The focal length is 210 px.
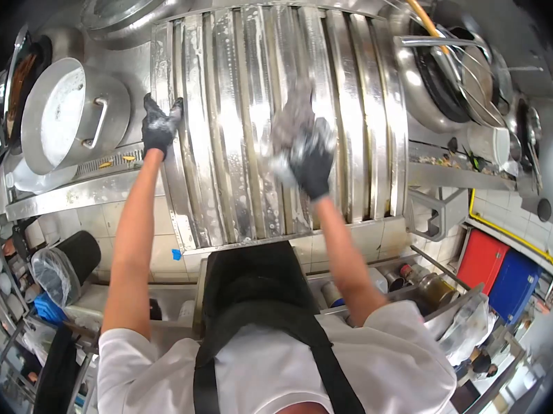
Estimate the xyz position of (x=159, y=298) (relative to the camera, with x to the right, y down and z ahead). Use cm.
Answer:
(-101.0, 78.8, 151.1)

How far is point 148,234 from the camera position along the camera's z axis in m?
0.304

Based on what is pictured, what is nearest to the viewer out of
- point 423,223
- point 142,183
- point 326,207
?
point 142,183

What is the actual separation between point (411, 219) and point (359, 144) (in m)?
1.397

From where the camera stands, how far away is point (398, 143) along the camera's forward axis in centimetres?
50.7

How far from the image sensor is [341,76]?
0.443 metres

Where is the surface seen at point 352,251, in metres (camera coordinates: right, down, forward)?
(0.153, 0.088, 0.400)

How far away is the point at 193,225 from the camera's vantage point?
1.628 ft

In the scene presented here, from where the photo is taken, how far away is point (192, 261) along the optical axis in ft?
4.641

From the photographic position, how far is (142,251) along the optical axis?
0.269 meters

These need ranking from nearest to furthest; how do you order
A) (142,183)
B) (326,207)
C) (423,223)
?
(142,183) < (326,207) < (423,223)

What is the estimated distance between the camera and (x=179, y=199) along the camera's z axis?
1.534 ft

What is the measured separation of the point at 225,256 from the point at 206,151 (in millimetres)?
456

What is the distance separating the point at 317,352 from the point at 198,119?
19.07 inches

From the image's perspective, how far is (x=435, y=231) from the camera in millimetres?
1316

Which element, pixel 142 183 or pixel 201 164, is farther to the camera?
pixel 201 164

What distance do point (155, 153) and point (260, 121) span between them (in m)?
0.233

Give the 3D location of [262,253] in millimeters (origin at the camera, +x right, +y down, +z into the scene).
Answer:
(-51, 169, 759)

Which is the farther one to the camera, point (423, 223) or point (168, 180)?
point (423, 223)

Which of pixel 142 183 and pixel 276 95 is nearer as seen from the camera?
pixel 142 183

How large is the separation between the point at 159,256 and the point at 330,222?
1.446m

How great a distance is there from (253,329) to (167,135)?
39.6 centimetres

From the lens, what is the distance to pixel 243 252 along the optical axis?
763 millimetres
